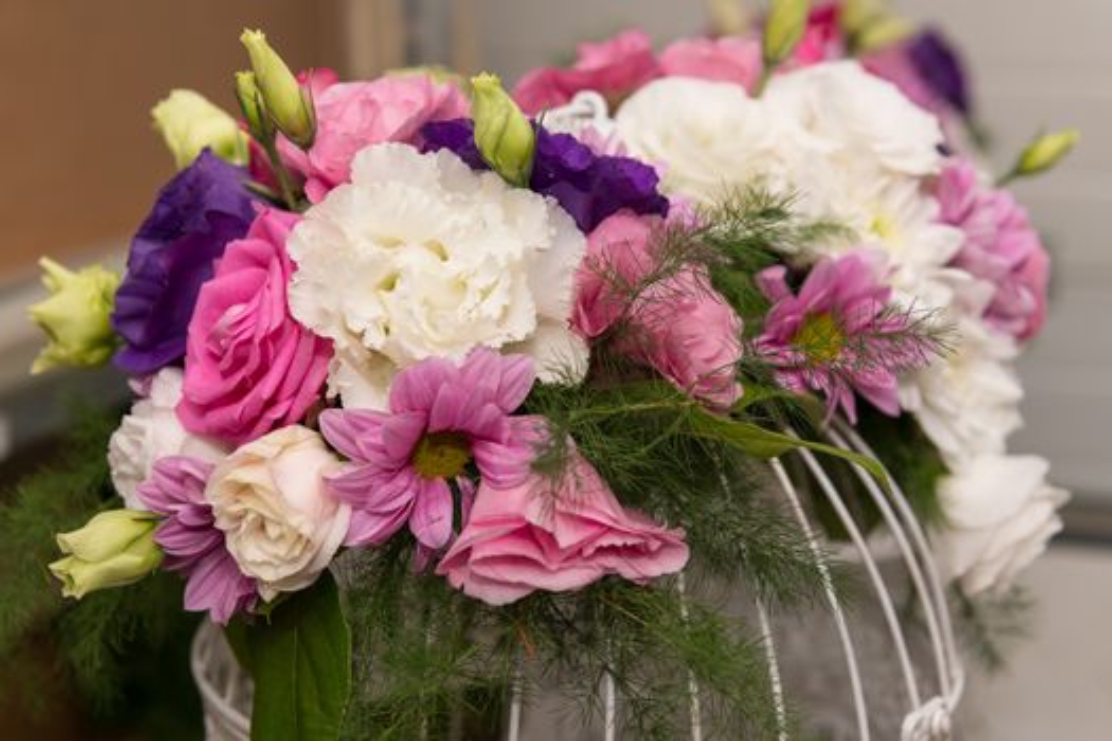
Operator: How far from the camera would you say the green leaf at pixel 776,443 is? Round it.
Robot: About 49 centimetres
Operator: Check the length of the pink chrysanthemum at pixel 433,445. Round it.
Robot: About 6 centimetres
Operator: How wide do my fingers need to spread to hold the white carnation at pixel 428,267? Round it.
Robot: About 7 centimetres
